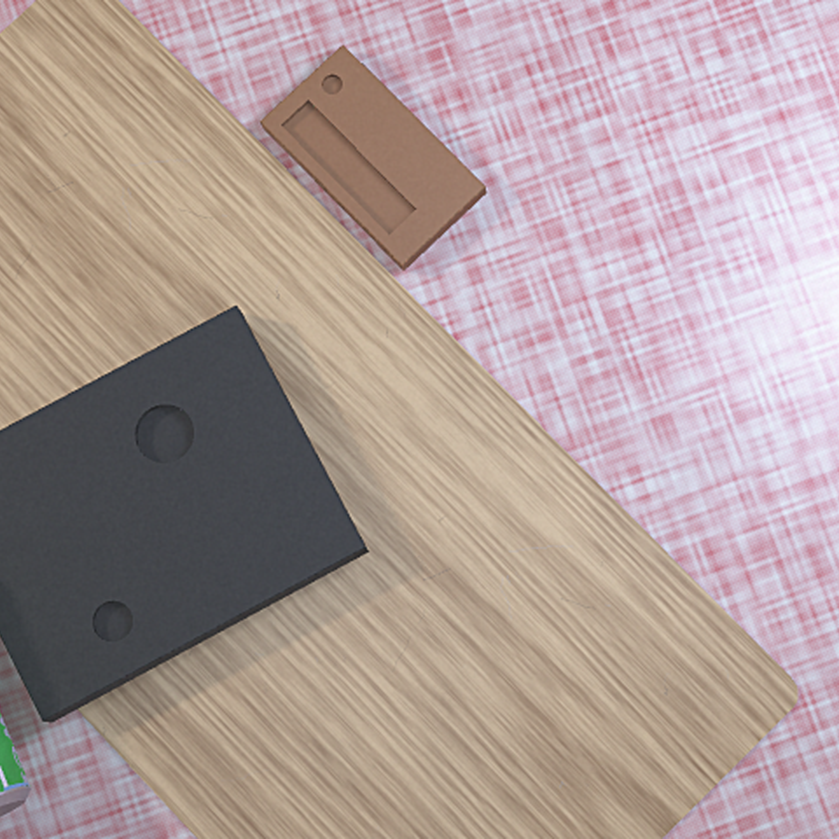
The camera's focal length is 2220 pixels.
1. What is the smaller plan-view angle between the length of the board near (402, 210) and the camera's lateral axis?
approx. 46 degrees
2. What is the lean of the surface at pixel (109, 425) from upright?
approx. 90 degrees
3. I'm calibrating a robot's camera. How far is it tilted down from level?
approx. 80 degrees
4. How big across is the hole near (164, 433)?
approx. 1 inch
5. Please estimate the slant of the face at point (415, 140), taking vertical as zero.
approx. 90 degrees
